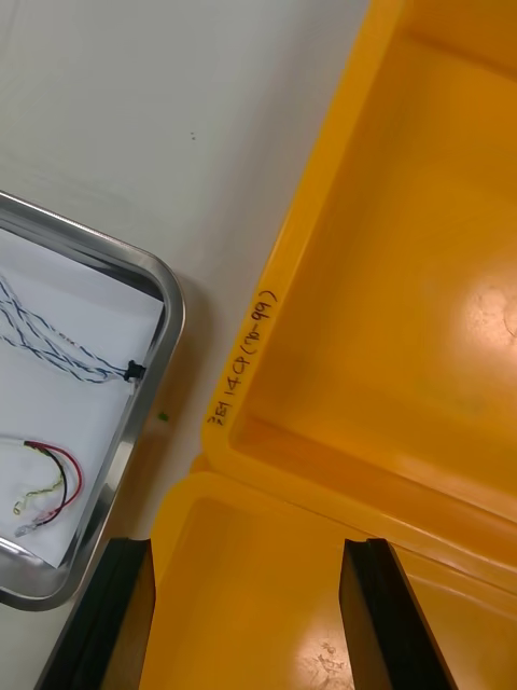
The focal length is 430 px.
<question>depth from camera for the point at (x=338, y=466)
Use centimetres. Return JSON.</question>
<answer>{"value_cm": 27.6}</answer>
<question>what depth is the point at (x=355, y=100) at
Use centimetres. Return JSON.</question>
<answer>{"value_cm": 21.0}</answer>
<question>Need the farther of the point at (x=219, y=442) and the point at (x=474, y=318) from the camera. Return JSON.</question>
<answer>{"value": "point at (x=474, y=318)"}</answer>
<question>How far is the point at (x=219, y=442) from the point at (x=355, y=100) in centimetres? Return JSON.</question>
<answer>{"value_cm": 18.9}</answer>
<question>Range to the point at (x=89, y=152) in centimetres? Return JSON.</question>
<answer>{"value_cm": 28.5}</answer>
